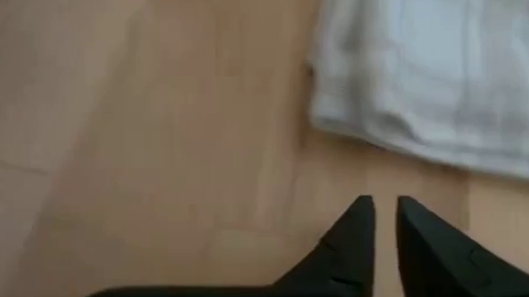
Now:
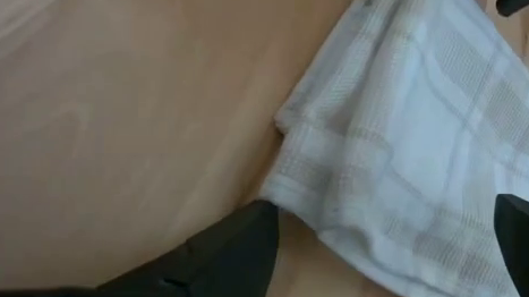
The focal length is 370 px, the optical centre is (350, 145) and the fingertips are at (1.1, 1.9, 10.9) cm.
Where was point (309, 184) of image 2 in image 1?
[344, 94]
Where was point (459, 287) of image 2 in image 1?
[505, 143]
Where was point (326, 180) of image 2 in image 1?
[355, 87]
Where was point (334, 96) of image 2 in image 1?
[341, 24]
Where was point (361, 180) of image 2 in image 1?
[381, 77]
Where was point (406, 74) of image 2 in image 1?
out of view
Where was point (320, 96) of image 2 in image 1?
[331, 29]
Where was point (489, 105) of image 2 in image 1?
out of view
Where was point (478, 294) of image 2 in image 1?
[524, 143]
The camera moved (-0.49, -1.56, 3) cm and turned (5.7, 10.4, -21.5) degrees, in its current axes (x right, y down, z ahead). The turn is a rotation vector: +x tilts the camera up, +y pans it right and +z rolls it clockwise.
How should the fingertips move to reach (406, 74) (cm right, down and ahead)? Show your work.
In image 1: out of view, so can't triangulate
Depth ≈ 14.0 cm
Right of the camera = (x − centre x) × depth ÷ focal length = (406 − 350) × 14.0 ÷ 370 = 2.1 cm
Down from the camera = (y − centre y) × depth ÷ focal length = (74 − 145) × 14.0 ÷ 370 = -2.7 cm
Offset = (right, down, depth) − fingertips = (2.1, -2.7, 14.0) − (1.1, 1.9, 10.9) = (1.0, -4.6, 3.1) cm
Between the fingers? no
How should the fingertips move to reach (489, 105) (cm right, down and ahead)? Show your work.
In image 1: out of view, so can't triangulate
Depth ≈ 18.5 cm
Right of the camera = (x − centre x) × depth ÷ focal length = (489 − 350) × 18.5 ÷ 370 = 7.0 cm
Down from the camera = (y − centre y) × depth ÷ focal length = (105 − 145) × 18.5 ÷ 370 = -2.0 cm
Offset = (right, down, depth) − fingertips = (7.0, -2.0, 18.5) − (1.1, 1.9, 10.9) = (5.9, -3.9, 7.6) cm
Between the fingers? no
